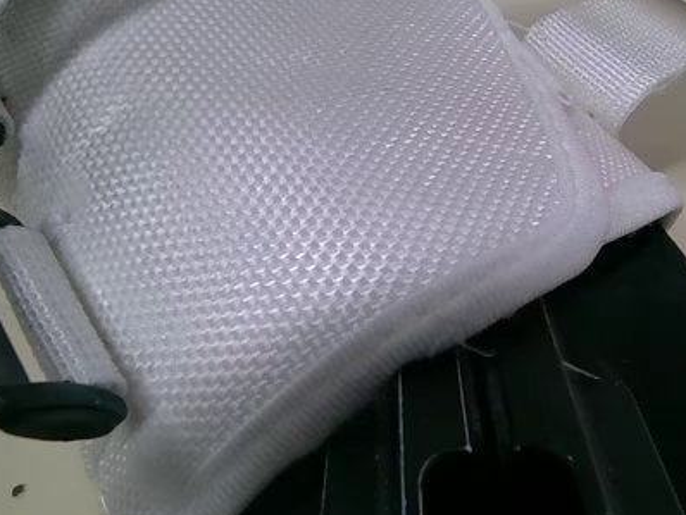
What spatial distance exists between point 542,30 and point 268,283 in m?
0.079

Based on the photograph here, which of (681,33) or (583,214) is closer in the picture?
(583,214)

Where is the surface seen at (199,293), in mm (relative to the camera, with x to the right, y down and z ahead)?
(-14, 4, 71)

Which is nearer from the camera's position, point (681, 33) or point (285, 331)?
point (285, 331)

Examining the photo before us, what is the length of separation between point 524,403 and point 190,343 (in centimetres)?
3.3

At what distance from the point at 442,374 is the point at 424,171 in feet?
0.073

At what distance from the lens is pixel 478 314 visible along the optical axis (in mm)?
67

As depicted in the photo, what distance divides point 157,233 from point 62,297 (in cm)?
1.2

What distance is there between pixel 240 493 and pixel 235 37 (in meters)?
0.054

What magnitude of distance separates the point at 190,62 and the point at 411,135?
1.15 inches

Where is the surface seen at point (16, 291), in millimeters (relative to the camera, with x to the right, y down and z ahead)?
(-33, 4, 72)

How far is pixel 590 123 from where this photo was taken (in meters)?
0.098

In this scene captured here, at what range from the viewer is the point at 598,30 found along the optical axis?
118 mm

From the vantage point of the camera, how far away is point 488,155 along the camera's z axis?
0.247ft

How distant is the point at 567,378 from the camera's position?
0.205ft

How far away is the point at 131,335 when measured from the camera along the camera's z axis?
2.89 inches

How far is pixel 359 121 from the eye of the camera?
77 millimetres

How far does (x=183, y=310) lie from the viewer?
71 mm

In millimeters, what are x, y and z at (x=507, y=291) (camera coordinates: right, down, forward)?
(17, 4, 67)

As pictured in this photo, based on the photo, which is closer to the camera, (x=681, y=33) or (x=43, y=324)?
(x=43, y=324)

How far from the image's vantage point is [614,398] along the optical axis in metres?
0.062
